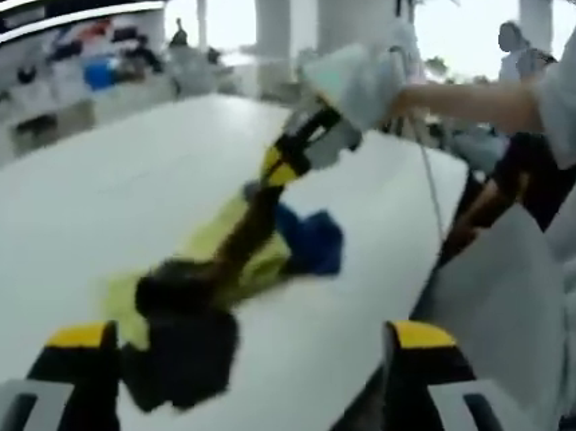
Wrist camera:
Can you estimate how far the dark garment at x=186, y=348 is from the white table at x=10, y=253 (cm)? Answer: 41.6 cm
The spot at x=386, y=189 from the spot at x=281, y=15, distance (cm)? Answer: 438.4 cm
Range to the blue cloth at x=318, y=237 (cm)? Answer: 39.7 cm
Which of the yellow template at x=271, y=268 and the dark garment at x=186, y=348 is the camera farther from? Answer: The yellow template
